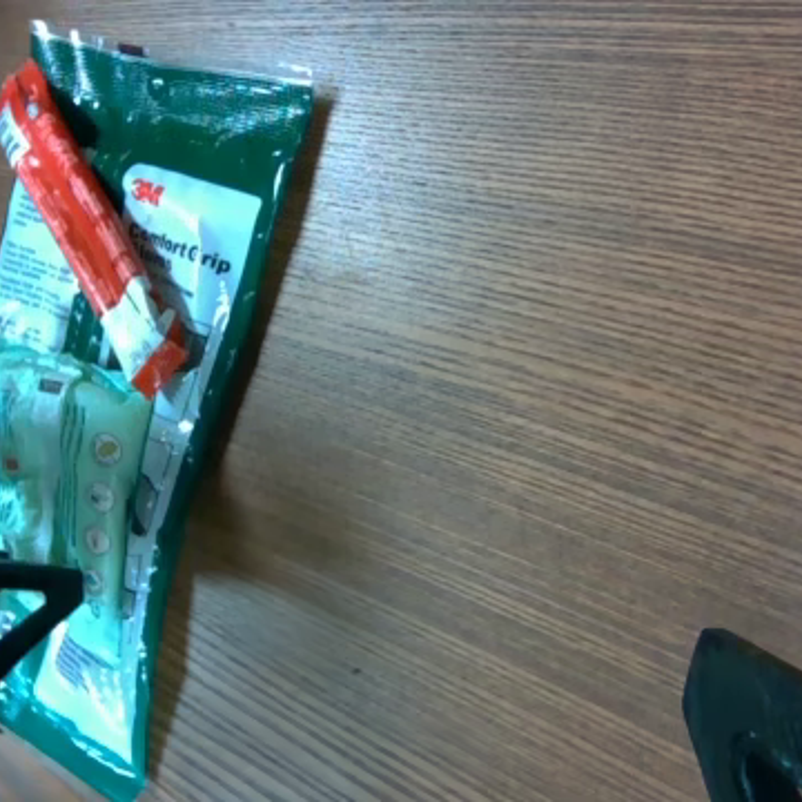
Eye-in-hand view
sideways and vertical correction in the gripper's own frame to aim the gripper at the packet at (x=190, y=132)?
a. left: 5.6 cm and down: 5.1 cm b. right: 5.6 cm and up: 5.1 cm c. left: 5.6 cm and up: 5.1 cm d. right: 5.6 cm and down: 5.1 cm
c
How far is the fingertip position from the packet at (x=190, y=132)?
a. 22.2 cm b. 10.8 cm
a
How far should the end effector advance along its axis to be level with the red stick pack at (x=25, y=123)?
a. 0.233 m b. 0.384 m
a
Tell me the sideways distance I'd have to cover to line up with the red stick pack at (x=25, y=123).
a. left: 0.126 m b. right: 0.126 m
a
